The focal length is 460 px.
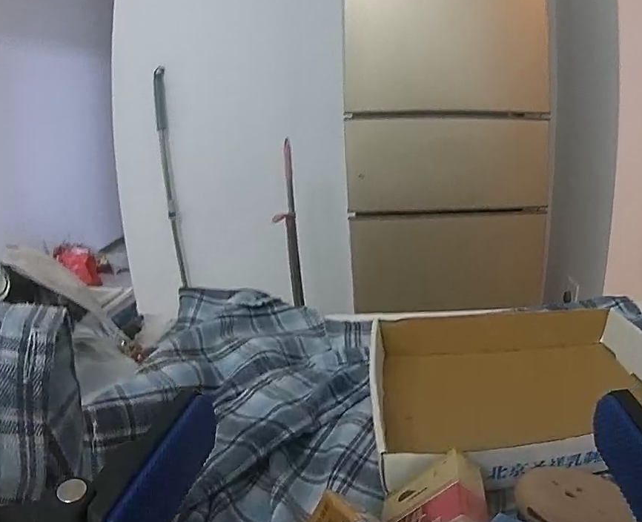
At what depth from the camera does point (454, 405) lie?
0.337 m

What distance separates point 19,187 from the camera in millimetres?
2492

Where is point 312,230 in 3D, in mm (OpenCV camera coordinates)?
(-32, -110, 1682)

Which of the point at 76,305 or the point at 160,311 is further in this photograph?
the point at 160,311

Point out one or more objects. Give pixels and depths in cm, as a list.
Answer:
- empty cardboard box (502, 382): 35.8 cm

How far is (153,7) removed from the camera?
57.80 inches

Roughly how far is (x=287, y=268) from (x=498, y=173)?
91.4cm

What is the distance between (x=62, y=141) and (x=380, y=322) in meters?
3.257

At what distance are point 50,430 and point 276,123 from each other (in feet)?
4.987

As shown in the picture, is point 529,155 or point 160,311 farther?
point 160,311

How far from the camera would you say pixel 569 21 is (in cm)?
126.5

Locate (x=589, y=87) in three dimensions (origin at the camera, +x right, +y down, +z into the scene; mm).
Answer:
(838, -567, 1199)

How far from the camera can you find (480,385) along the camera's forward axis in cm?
35.9

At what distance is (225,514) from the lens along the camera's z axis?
0.781 ft

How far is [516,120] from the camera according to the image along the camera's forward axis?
1019mm

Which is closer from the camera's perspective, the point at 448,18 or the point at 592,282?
the point at 448,18

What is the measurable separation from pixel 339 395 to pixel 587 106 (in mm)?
1353

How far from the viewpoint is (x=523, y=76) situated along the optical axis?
38.72 inches
